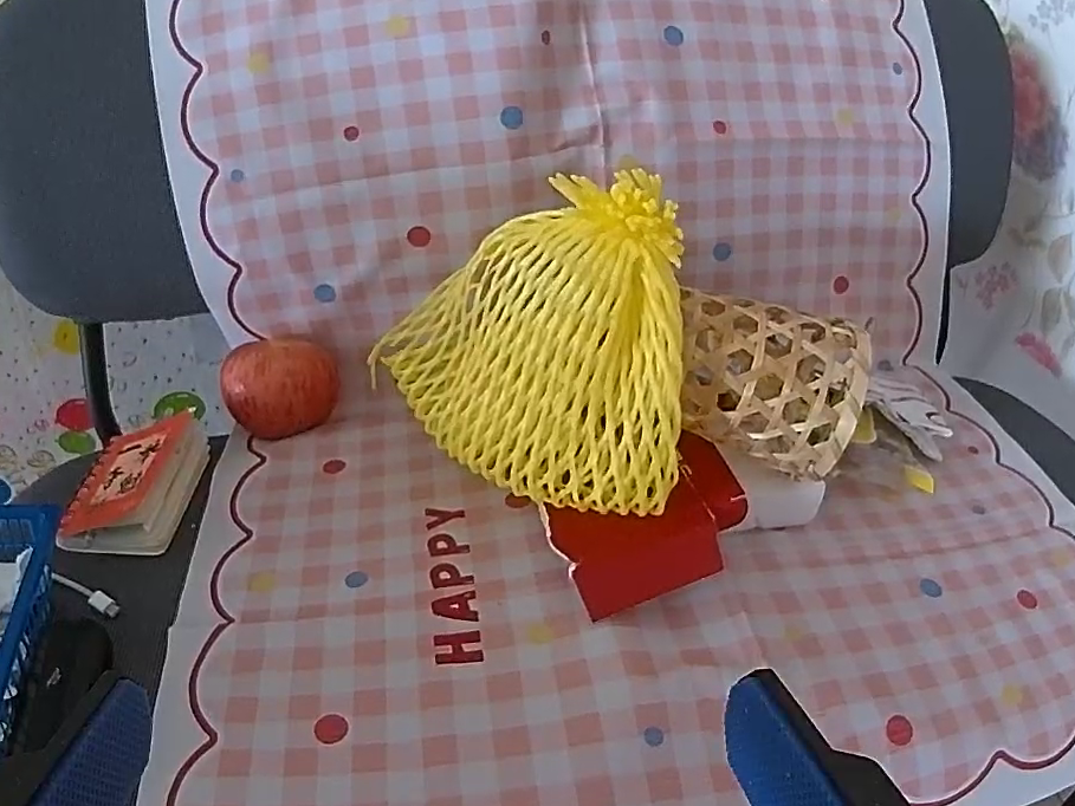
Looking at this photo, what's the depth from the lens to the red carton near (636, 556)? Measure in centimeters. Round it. 33 centimeters.
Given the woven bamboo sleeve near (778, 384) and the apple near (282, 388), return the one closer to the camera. The woven bamboo sleeve.
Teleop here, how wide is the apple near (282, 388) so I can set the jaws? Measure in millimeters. 84 millimeters.
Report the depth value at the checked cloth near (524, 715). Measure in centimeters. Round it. 30 centimeters.
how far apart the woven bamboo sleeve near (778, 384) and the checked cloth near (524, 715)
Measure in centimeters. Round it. 19 centimeters.
